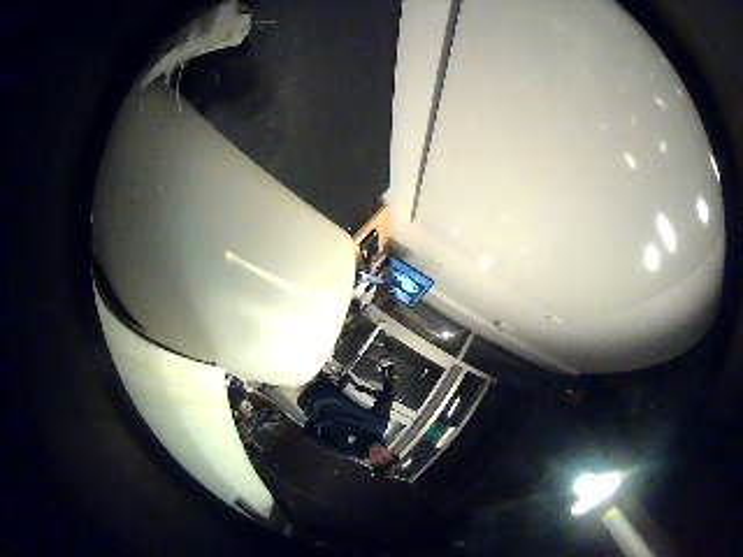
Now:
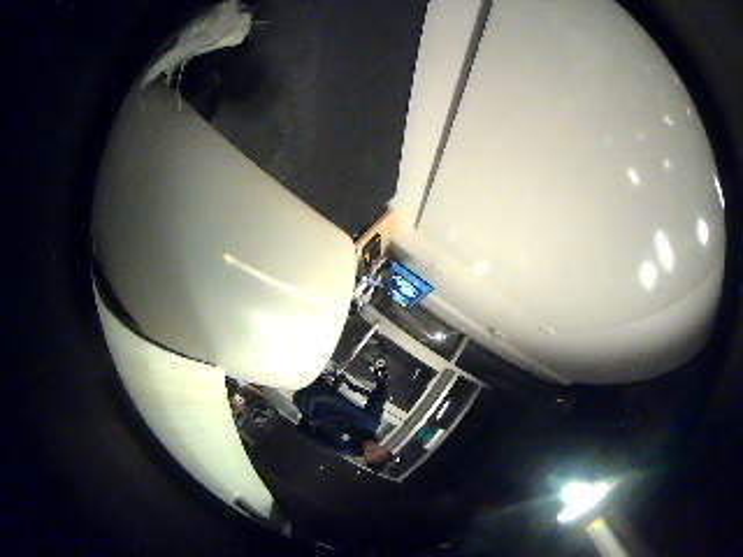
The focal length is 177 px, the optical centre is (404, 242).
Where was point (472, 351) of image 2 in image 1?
[478, 346]
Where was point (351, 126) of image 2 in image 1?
[340, 124]
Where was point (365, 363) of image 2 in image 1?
[371, 362]
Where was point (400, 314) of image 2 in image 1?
[404, 312]
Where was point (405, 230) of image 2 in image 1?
[402, 226]
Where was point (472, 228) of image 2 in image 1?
[467, 219]
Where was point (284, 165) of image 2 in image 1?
[281, 165]
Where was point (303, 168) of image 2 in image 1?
[296, 165]
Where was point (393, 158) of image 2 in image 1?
[385, 154]
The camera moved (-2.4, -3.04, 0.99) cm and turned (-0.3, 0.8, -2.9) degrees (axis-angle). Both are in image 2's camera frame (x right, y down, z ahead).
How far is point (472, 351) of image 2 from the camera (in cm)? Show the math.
In image 1: (478, 346)
Lens distortion: too large to triangulate
Estimated depth ≈ 203.3 cm
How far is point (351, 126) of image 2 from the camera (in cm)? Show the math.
In image 1: (340, 124)
Lens distortion: too large to triangulate
Estimated depth ≈ 35.1 cm
